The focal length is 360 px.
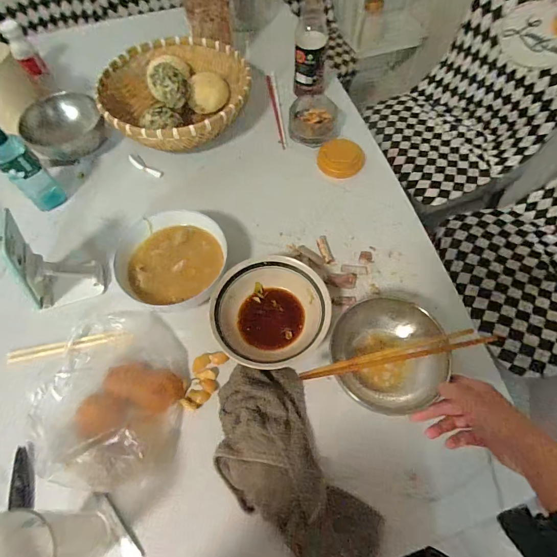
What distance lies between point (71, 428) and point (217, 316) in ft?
0.80

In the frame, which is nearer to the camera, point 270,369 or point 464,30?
point 270,369

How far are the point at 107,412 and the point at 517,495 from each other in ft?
1.79

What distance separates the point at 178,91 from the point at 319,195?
1.156 ft

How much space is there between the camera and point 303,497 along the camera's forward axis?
42.4cm

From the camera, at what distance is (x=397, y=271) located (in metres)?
0.60

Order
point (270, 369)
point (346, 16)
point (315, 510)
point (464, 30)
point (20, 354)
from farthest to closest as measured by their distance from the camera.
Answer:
point (346, 16) → point (464, 30) → point (20, 354) → point (270, 369) → point (315, 510)

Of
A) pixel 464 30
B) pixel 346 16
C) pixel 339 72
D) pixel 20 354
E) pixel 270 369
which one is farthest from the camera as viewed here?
pixel 346 16

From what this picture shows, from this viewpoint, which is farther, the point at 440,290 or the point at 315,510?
the point at 440,290

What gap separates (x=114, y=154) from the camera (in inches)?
28.45

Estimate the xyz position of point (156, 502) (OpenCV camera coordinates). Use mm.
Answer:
(-157, 287, 459)

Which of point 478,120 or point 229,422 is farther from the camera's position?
point 478,120

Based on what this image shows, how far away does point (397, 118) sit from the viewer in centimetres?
117.0

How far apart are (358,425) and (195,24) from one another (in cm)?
87.3

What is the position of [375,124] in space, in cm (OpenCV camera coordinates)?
(32.0, -50.6, 117.2)

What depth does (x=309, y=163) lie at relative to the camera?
0.71m

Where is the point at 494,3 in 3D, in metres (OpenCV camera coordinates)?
(0.602, -0.765, 0.994)

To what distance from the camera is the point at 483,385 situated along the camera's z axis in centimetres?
40.9

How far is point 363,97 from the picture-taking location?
2.06 metres

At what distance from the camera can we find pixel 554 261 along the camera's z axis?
89.9 cm

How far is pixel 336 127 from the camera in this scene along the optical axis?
745 millimetres

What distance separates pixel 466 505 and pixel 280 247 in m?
0.45

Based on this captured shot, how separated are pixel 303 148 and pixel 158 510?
65.8 centimetres
